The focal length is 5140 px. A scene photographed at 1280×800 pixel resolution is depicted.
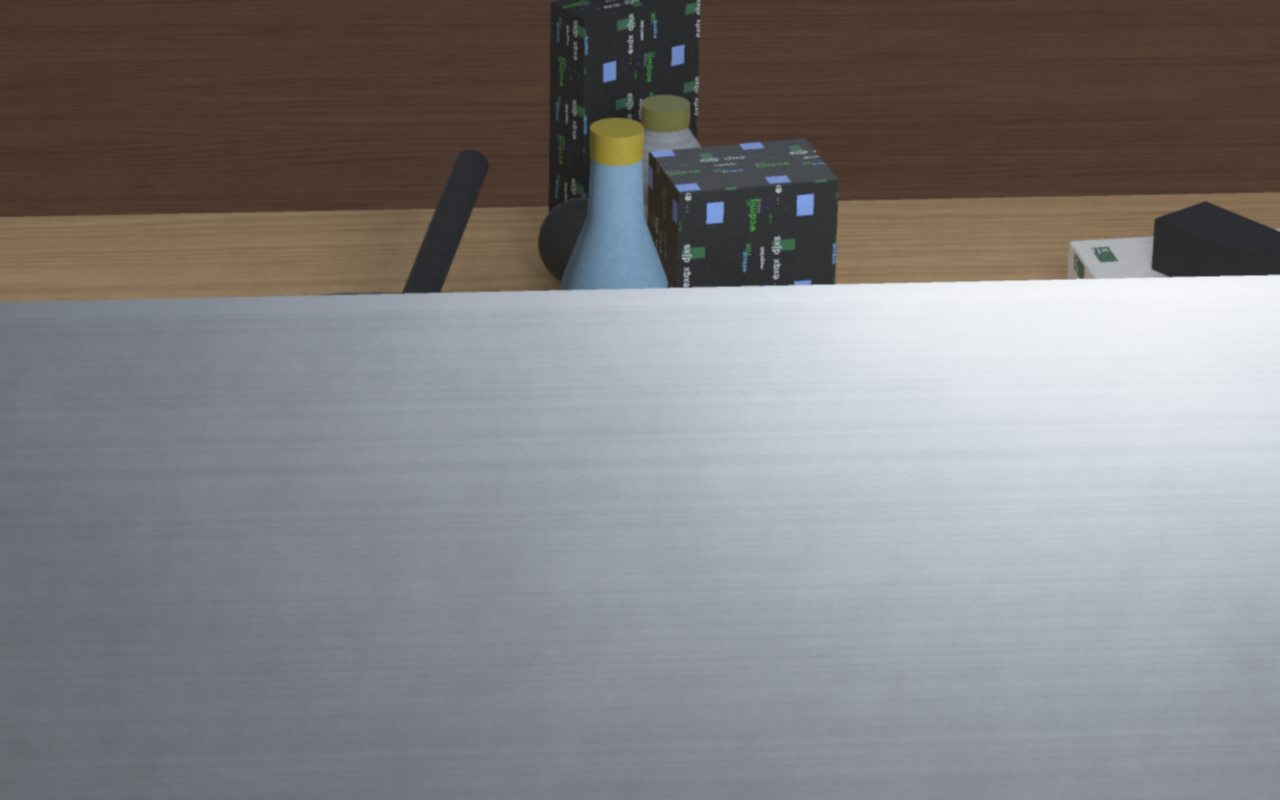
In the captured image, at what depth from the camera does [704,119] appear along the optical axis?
5.39 metres

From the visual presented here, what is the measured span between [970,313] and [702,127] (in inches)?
114.42

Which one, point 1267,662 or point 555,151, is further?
point 555,151

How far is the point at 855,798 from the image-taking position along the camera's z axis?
2.58 meters

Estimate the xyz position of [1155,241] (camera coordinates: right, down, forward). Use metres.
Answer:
(0.315, -0.097, 3.138)

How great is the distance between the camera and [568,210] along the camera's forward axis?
3.22m

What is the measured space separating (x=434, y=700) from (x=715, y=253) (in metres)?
0.52

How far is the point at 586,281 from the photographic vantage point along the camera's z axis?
2.88 metres

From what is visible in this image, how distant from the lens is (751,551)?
2.52 metres

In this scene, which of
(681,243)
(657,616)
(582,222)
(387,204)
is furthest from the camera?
(387,204)

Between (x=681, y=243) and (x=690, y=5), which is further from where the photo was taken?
(x=690, y=5)

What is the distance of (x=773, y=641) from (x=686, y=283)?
48.2 cm

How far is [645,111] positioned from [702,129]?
2.22 metres

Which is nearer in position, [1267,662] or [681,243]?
[1267,662]

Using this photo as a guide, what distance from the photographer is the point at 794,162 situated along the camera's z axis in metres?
3.00

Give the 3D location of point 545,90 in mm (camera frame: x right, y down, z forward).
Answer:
(-100, -329, 5458)

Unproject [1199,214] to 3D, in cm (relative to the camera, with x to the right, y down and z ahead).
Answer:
(34.2, -11.3, 313.9)

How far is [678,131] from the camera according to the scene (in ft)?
10.34

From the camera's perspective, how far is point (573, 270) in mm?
2886

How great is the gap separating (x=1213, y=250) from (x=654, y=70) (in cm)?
38.9

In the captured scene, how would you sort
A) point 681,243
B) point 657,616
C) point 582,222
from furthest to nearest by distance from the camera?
point 582,222 > point 681,243 > point 657,616

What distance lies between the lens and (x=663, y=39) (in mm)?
3252

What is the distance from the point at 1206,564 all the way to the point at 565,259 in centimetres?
76.7
